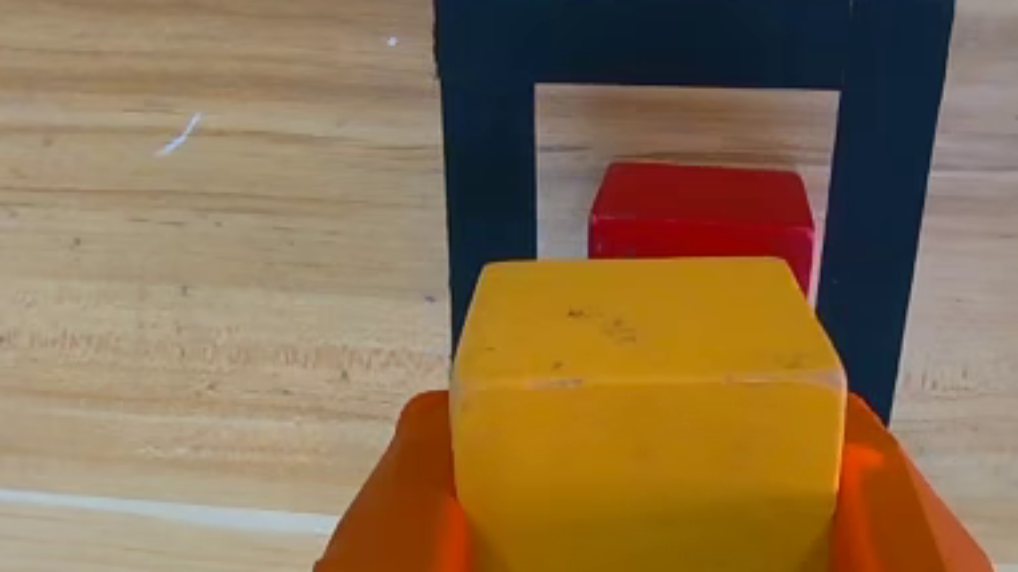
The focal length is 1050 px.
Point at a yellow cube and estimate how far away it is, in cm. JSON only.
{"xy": [647, 445], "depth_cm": 11.5}
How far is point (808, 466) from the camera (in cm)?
11.7
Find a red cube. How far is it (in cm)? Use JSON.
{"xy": [706, 212], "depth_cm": 18.5}
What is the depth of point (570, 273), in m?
0.135
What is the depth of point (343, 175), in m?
0.228
